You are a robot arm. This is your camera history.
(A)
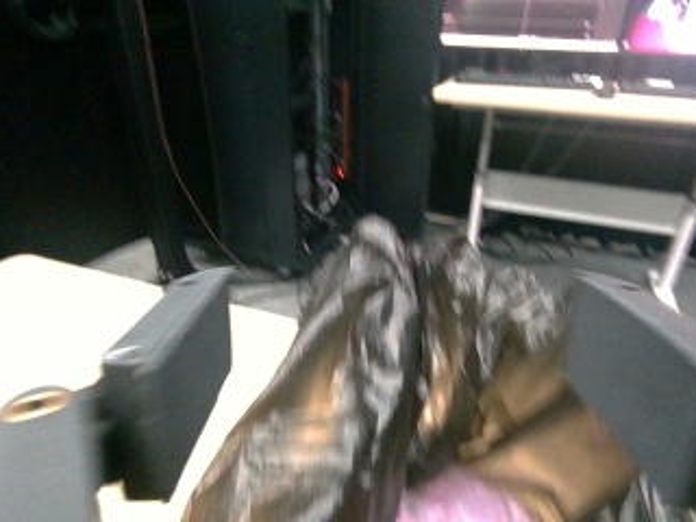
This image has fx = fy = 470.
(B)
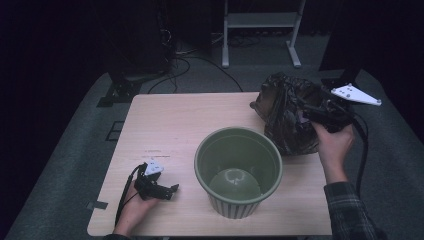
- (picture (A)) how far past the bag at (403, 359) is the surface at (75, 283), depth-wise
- 0.44 m.
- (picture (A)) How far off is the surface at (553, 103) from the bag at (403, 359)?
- 1.38 m.
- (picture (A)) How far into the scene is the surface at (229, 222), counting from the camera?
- 1.71 m.
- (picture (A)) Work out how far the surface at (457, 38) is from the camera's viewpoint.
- 1.64 m.
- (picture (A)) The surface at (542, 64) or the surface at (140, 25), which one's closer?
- The surface at (140, 25).
